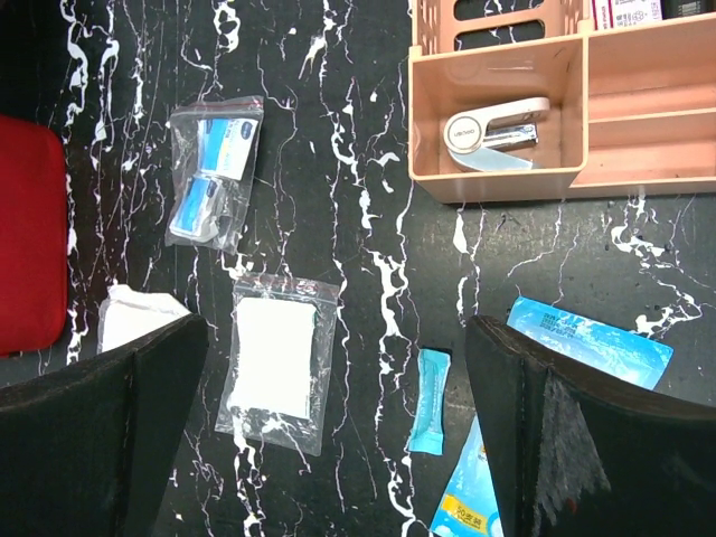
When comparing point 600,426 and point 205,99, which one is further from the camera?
point 205,99

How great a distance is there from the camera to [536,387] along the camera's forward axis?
9.4 centimetres

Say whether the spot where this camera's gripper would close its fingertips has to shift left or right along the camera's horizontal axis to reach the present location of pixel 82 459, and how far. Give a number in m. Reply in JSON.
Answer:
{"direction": "left", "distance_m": 0.042}

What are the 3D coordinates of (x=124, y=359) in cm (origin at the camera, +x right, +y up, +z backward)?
(-5.2, -2.0, -9.8)

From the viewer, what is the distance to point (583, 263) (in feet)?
0.922

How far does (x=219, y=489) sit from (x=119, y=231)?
0.815ft

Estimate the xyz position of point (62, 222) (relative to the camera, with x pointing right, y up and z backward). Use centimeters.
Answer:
(-28.7, 4.9, -42.1)

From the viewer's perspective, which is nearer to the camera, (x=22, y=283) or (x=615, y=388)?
(x=615, y=388)

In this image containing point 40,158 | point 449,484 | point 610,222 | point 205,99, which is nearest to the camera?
point 610,222

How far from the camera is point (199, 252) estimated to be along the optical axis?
1.236ft

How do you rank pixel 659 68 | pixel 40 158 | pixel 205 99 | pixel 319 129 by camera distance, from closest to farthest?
1. pixel 659 68
2. pixel 319 129
3. pixel 205 99
4. pixel 40 158

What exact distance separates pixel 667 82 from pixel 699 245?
0.319 ft

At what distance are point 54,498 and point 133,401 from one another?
0.088ft

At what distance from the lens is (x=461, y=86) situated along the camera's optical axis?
10.06 inches

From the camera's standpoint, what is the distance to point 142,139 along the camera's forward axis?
0.395 metres

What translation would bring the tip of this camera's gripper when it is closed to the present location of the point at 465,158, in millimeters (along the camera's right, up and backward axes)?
(76, 89, -128)

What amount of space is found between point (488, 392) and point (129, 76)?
0.428 metres

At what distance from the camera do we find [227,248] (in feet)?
1.176

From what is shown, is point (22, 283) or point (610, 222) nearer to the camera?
point (610, 222)

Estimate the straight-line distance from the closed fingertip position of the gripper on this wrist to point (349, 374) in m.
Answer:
0.193

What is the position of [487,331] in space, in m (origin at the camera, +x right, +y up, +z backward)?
(0.037, -0.017, -0.126)

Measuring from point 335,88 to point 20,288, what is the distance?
322 millimetres

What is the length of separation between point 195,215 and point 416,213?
18.2 cm

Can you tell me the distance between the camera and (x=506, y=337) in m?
0.116

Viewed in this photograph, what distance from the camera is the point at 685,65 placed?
0.747ft

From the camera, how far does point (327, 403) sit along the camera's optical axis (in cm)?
33.9

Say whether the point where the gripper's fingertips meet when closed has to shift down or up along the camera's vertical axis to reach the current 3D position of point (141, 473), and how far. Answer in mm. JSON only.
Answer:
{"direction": "down", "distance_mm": 30}
